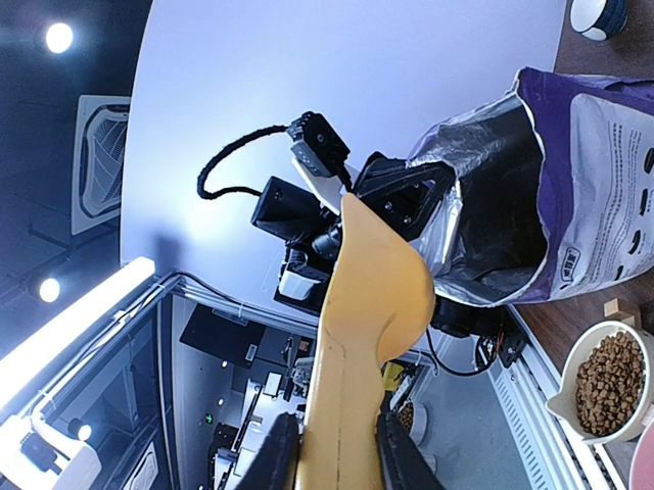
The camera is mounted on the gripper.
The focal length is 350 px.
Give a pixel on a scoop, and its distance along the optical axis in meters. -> <368, 306>, 0.123 m
